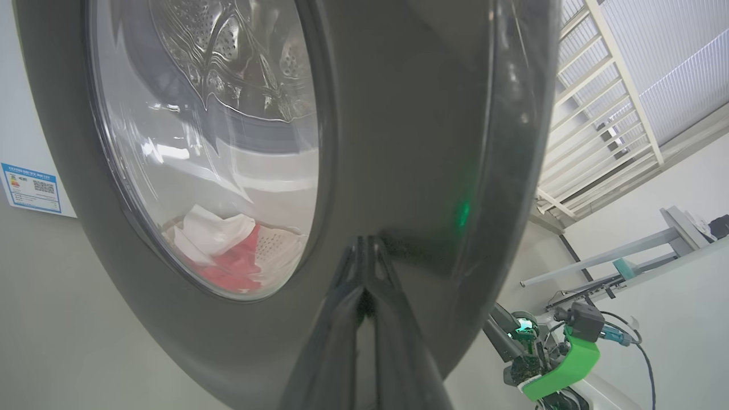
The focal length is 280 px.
Quick one: depth of point (x=593, y=172) (m)? 2.20
For this photo, is point (x=607, y=61) or point (x=87, y=251) closer to the camera? point (x=87, y=251)
Is point (x=596, y=114) farther from the camera than point (x=94, y=294)? yes
Less than 0.8 m between the lens and point (x=668, y=19)? no
